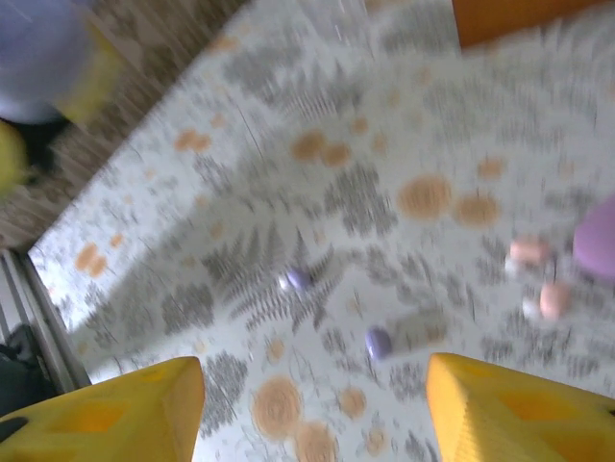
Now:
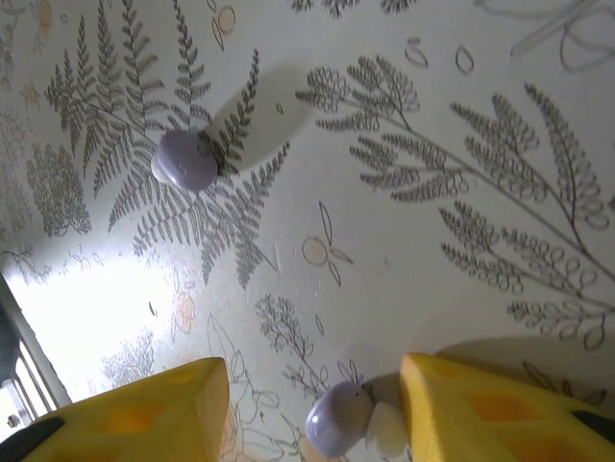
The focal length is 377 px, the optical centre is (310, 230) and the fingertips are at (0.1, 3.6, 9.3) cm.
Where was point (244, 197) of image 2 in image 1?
[320, 292]
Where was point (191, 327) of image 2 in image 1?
[279, 360]
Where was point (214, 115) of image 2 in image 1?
[310, 263]
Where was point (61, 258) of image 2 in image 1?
[175, 346]
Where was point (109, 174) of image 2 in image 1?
[238, 293]
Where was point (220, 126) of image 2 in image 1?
[312, 267]
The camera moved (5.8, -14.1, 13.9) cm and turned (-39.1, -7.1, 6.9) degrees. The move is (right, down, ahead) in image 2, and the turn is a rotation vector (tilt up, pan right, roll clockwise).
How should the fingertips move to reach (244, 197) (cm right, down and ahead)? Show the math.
In image 1: (320, 292)
Lens distortion: small
With the camera's turn undone = (320, 292) rotated by (39.1, 7.1, -6.9) degrees = (365, 8)
Parallax in y = 8 - 197 = -189 px
Pixels from centre = 8 - 230 = -222 px
Depth = (focal length · move down - pixels from centre · move ahead) / parallax = (377 · (-14.1) - (-222) · 13.9) / (-189) = (-5315.7 - (-3085.8)) / (-189) = -2229.9 / (-189) = 11.8 cm
Right of the camera = (x - centre x) · depth / focal length = (244 - 310) · 11.8 / 377 = -2.1 cm
Down from the camera = (y - centre y) · depth / focal length = (197 - 230) · 11.8 / 377 = -1.0 cm
Offset = (right, down, depth) - fingertips = (-2.1, -1.0, 11.8) - (0.1, 3.6, 9.3) = (-2.2, -4.6, 2.5) cm
If I closed now, would that point be between the fingertips? no
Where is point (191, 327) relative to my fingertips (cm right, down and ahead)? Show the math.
In image 1: (279, 360)
Lens distortion: small
With the camera's turn undone = (279, 360) rotated by (39.1, 7.1, -6.9) degrees = (327, 92)
Parallax in y = 92 - 327 = -235 px
Pixels from centre = 92 - 230 = -138 px
Depth = (focal length · move down - pixels from centre · move ahead) / parallax = (377 · (-14.1) - (-138) · 13.9) / (-235) = (-5315.7 - (-1918.2)) / (-235) = -3397.5 / (-235) = 14.5 cm
Right of the camera = (x - centre x) · depth / focal length = (191 - 310) · 14.5 / 377 = -4.6 cm
Down from the camera = (y - centre y) · depth / focal length = (327 - 230) · 14.5 / 377 = 3.7 cm
Offset = (right, down, depth) - fingertips = (-4.6, 3.7, 14.5) - (0.1, 3.6, 9.3) = (-4.7, 0.1, 5.2) cm
If I closed now, would that point be between the fingertips? no
